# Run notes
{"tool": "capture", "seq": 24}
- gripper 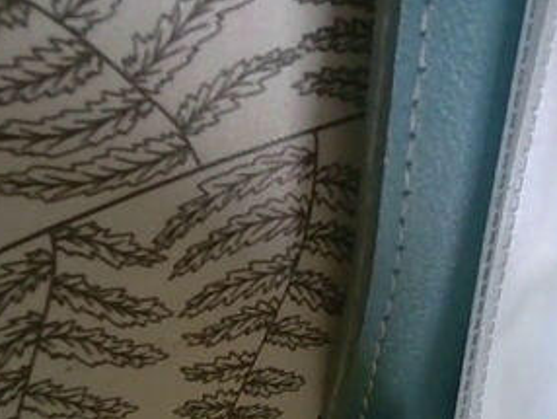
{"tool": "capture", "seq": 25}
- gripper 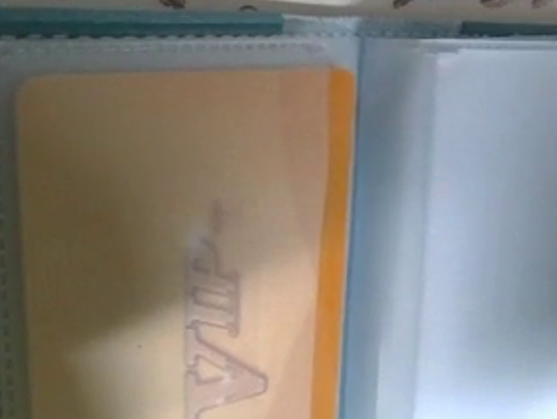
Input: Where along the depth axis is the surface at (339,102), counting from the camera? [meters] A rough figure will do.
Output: 0.12 m
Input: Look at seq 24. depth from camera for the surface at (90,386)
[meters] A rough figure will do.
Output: 0.07 m
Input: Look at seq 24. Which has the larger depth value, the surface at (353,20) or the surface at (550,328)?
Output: the surface at (550,328)
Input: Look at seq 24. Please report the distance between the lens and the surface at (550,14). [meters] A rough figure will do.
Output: 0.07 m
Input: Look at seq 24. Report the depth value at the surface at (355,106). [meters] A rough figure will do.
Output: 0.07 m
